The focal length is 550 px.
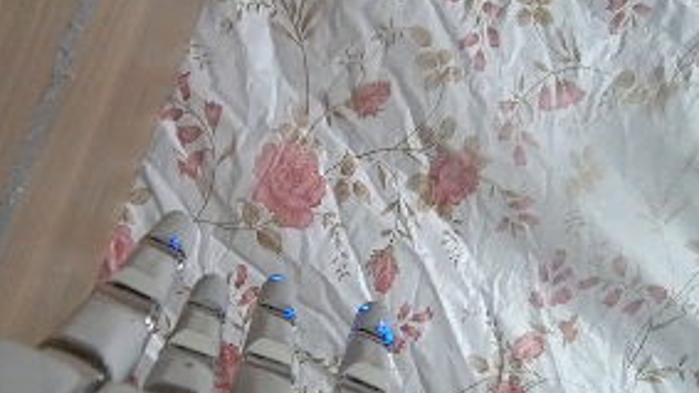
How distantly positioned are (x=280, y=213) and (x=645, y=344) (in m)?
0.440

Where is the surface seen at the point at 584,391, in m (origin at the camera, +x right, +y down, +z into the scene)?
(0.264, 0.206, 0.615)

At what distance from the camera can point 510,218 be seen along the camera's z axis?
614 millimetres

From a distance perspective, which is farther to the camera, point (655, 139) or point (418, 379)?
point (655, 139)

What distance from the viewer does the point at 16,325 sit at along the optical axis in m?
0.348

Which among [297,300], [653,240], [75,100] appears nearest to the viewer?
[75,100]

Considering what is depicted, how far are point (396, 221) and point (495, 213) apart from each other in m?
0.109

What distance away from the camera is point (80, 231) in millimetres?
416

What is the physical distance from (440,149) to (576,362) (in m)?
0.270

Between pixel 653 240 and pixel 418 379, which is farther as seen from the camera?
pixel 653 240

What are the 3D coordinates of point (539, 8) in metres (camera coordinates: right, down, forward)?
(0.196, -0.174, 0.628)

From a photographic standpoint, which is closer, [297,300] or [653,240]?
[297,300]

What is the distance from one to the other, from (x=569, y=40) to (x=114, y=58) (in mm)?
470

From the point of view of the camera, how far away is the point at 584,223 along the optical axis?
2.049ft

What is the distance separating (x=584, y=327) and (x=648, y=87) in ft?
0.816

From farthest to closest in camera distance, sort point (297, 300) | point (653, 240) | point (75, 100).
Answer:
point (653, 240) → point (297, 300) → point (75, 100)

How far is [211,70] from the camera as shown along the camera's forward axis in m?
0.567

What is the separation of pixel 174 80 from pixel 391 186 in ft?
0.783

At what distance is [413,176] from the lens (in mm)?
603

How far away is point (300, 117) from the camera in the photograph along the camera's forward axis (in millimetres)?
587

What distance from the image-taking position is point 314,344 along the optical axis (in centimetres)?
56.1

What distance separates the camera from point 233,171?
562 mm

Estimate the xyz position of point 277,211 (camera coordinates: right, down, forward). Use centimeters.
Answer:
(-7.4, 1.7, 56.7)
